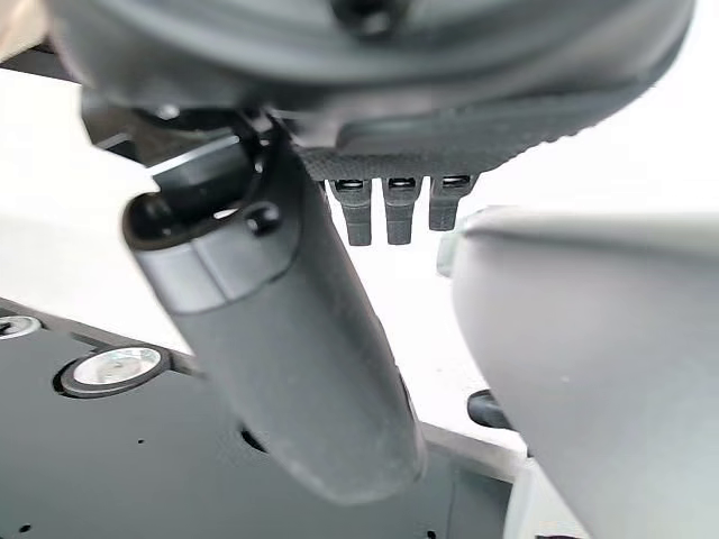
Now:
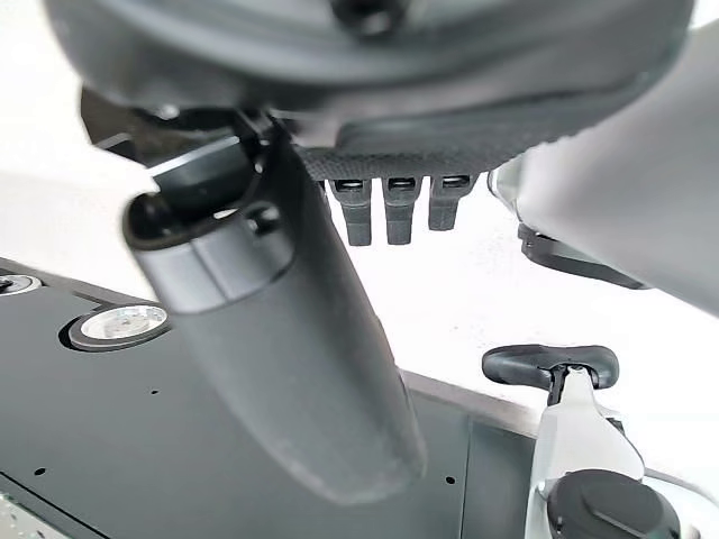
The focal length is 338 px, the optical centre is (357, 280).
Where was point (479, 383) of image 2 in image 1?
[465, 426]
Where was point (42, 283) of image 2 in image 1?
[41, 324]
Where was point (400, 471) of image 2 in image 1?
on the gripper
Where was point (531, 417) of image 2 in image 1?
[519, 461]
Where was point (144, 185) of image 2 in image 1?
hidden
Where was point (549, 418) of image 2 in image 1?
[531, 468]
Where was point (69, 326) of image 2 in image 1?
[63, 370]
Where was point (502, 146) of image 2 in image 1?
on the gripper
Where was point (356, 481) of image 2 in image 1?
on the gripper
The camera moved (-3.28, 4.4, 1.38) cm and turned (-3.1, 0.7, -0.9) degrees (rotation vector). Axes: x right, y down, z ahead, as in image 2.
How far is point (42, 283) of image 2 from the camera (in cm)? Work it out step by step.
In image 1: (41, 324)
Lens distortion: small
With the camera's turn undone = (41, 324) rotated by (3.1, -0.7, 0.9) degrees = (34, 301)
Shift in y = 301 − 283 = 18 px
Pixels from centre = 301 − 280 = 21 px
Depth = (focal length × move down − pixels from centre × move ahead) / shift = (338 × 4.4 − 21 × 1.38) / 18 = (1487.2 − 28.98) / 18 = 1458.22 / 18 = 81.0 cm
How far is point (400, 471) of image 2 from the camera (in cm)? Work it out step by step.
In image 1: it moves with the camera, so can't triangulate
Depth ≈ 7.5 cm
